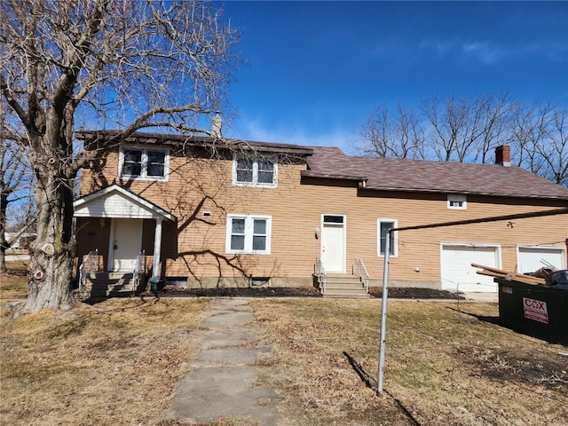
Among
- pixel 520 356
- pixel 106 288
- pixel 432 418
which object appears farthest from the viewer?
pixel 106 288

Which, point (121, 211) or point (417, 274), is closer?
point (121, 211)

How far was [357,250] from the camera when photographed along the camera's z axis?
14.2m

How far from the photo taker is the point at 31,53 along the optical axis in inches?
280

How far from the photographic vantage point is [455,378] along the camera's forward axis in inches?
205

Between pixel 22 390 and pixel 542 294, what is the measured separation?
9838mm

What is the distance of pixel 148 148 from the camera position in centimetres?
1330

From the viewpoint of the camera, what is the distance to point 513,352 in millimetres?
6695

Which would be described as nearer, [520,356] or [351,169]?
[520,356]

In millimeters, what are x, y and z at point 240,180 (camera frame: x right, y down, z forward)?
(-1726, -1299, 13938)

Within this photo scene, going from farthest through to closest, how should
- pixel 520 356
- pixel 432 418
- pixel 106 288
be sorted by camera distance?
pixel 106 288 → pixel 520 356 → pixel 432 418

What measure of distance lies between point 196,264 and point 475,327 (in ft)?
30.8

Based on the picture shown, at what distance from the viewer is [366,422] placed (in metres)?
3.79

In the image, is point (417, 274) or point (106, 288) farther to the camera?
point (417, 274)

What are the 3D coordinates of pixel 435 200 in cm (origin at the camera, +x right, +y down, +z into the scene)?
(656, -56, 1508)

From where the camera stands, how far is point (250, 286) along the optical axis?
533 inches

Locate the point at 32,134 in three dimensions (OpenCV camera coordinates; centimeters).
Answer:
(-598, -187, 826)

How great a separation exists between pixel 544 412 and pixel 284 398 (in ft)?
10.4

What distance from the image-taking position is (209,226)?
1351 centimetres

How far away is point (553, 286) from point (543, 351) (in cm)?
161

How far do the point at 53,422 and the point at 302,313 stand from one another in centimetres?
639

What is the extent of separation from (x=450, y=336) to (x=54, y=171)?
983 centimetres

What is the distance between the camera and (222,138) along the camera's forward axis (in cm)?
1019
